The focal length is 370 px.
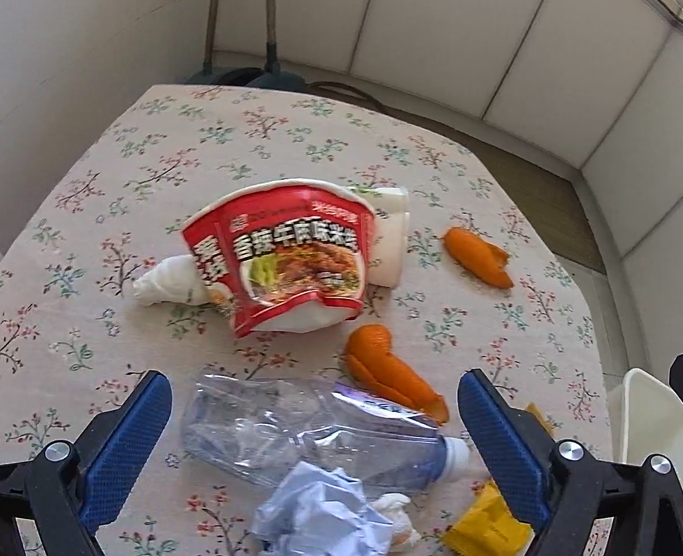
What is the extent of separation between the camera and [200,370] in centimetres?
23.5

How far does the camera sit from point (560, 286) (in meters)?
0.385

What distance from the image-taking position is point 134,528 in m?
0.163

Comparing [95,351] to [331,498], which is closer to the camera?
[331,498]

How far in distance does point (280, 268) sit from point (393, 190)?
129 mm

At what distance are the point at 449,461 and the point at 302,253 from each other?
161mm

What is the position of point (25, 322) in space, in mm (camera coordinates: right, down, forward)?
(-245, 36, 205)

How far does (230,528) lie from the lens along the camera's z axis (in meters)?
0.184

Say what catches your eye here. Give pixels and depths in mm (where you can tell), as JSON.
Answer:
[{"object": "glossy red noodle cup", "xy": [282, 268], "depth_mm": 223}, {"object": "matt floral cloth", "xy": [127, 220], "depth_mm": 279}, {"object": "clear crinkled plastic bottle", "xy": [305, 434]}]

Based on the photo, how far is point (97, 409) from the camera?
19.7 cm

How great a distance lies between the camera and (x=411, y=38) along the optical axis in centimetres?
78.1

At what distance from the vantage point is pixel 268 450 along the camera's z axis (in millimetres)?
195

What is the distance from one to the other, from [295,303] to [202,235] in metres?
0.081

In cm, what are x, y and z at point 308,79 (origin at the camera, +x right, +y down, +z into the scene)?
(-8.4, -55.7, 92.2)

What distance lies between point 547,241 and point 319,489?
913 mm

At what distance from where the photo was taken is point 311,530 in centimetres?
13.5

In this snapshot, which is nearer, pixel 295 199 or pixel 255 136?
pixel 295 199

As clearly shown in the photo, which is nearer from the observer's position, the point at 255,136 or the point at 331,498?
the point at 331,498
